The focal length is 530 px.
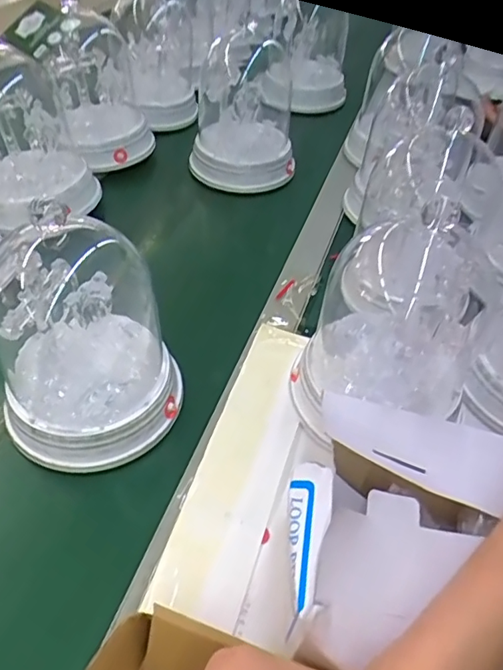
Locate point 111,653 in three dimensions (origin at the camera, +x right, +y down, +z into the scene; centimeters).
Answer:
(-7.8, 17.9, 29.7)

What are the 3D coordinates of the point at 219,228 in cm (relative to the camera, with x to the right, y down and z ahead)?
(-5.1, -16.8, 83.9)

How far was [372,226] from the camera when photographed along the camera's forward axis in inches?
22.15

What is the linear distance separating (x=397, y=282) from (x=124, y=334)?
278 millimetres

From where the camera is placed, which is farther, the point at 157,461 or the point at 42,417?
the point at 157,461

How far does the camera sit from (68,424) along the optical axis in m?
0.42

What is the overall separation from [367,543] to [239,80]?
1.992ft

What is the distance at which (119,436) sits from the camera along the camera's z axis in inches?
16.81

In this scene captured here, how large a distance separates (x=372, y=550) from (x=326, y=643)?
0.210ft

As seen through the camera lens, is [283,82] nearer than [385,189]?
No

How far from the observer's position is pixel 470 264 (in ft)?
1.73

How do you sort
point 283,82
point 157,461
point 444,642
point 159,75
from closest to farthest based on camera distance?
point 444,642
point 157,461
point 283,82
point 159,75

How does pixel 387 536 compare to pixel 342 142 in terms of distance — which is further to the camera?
pixel 342 142

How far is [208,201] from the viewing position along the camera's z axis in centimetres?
80.7

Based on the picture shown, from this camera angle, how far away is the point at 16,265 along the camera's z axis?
371mm

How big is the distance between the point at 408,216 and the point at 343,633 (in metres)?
0.36

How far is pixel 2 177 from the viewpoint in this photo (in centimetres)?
62.4

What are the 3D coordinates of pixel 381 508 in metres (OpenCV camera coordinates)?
(0.083, 0.110, 0.337)

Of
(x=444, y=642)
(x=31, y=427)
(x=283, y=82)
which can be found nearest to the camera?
(x=444, y=642)

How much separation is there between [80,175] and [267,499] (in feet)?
1.53

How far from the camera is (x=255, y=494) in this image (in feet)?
1.36

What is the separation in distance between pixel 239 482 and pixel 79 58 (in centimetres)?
60.4

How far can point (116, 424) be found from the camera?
42.5cm
